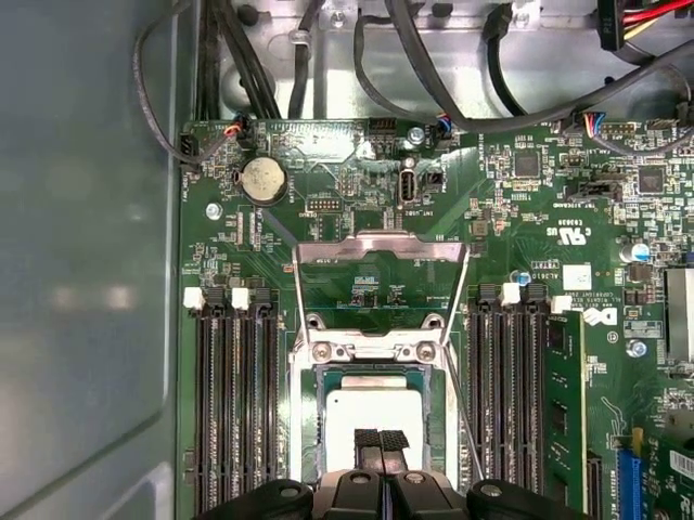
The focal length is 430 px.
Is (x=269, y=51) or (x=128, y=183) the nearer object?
(x=128, y=183)

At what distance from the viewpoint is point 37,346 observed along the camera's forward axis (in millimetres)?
113

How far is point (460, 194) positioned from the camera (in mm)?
200

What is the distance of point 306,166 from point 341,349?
3.40 inches

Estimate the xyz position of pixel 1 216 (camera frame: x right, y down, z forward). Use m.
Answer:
(-0.081, -0.012, 0.100)

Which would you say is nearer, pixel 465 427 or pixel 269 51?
pixel 465 427

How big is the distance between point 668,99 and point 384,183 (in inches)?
6.02

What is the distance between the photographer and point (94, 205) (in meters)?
0.14

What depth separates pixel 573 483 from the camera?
167 millimetres

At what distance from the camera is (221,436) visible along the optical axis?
19.4cm

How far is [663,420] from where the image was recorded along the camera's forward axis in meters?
0.19

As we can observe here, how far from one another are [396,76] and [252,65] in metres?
0.07

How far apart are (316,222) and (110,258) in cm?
8.8

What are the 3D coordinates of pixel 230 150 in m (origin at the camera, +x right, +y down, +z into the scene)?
(-0.055, -0.055, 0.203)

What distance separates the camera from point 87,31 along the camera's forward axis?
13.3 centimetres

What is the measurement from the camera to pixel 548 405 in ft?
0.61

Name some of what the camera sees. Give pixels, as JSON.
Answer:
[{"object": "cpu cover", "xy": [380, 249]}]
